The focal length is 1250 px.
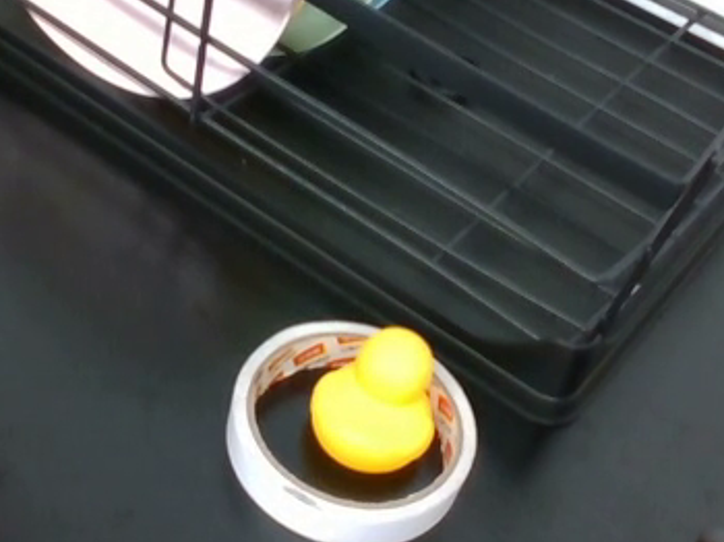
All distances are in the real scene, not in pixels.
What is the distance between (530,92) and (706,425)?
202mm

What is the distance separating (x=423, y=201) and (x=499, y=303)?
0.069 metres

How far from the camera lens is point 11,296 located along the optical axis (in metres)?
0.487

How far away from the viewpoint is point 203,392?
0.476m

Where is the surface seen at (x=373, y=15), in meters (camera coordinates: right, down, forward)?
(0.004, -0.090, 0.446)

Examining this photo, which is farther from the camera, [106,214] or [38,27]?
[38,27]

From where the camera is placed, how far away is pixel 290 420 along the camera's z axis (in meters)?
0.474

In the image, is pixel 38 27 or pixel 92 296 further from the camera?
pixel 38 27

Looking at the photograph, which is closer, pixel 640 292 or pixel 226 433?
pixel 226 433

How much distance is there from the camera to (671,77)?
0.682 meters

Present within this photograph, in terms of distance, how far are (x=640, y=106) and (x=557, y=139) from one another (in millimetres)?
246

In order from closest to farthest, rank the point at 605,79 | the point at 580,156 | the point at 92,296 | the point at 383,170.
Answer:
the point at 580,156
the point at 92,296
the point at 383,170
the point at 605,79

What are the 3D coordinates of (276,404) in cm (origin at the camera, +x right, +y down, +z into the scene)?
(-3.3, 5.1, 47.8)

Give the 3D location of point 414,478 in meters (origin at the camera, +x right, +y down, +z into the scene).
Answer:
(0.020, 0.077, 0.467)

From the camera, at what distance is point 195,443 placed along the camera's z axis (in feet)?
1.504

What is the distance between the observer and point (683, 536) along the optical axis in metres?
0.484

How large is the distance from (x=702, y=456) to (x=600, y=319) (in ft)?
0.228

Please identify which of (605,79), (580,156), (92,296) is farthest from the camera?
(605,79)

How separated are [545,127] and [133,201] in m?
0.195

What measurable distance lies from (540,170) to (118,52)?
0.207m

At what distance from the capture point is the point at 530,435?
19.71 inches

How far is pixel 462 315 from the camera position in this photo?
0.514 meters

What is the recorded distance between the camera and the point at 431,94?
2.055 ft
